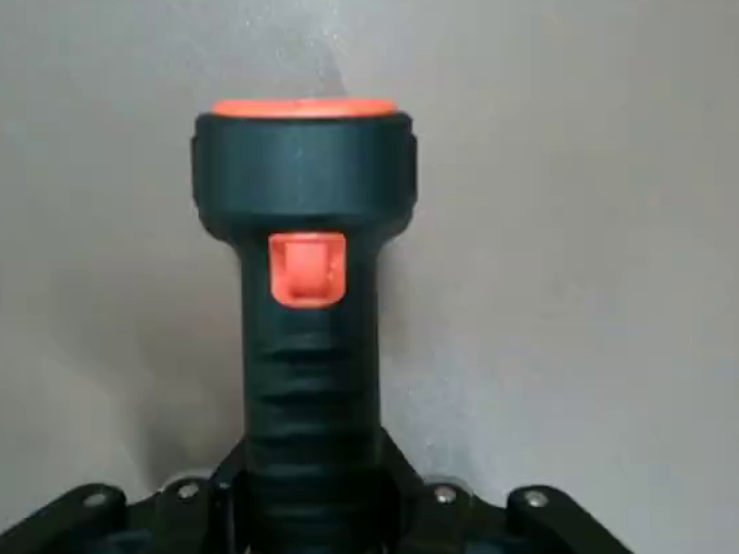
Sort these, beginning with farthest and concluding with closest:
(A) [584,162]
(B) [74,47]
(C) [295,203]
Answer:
(A) [584,162]
(B) [74,47]
(C) [295,203]

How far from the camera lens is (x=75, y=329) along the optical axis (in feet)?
0.529

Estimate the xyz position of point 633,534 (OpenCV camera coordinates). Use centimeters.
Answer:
(10.0, 9.7, 19.8)

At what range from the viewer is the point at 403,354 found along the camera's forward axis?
17.6 centimetres

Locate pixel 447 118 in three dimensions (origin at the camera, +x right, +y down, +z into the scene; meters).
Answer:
(0.024, -0.050, 0.165)

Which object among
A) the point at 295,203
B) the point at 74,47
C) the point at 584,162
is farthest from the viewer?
the point at 584,162

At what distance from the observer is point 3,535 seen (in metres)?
0.091

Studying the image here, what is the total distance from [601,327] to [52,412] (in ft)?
0.611

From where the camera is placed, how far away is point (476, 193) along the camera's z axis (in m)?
0.170

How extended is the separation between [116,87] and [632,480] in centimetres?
22.1

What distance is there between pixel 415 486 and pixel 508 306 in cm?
8.0

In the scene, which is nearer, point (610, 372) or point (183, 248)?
point (183, 248)

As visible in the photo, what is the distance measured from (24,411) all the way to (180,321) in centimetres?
5.9

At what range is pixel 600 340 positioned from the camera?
18.3 centimetres

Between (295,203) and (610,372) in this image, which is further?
(610,372)

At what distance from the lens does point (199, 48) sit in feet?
0.501

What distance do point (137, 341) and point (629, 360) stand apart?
0.168 metres

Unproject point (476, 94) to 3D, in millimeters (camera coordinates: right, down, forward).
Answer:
(34, -57, 165)

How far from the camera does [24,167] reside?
0.152 metres

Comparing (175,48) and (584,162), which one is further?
(584,162)

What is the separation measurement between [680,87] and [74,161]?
0.634 feet

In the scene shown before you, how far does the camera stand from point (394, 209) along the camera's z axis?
99mm

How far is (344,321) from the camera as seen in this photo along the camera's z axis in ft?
0.332
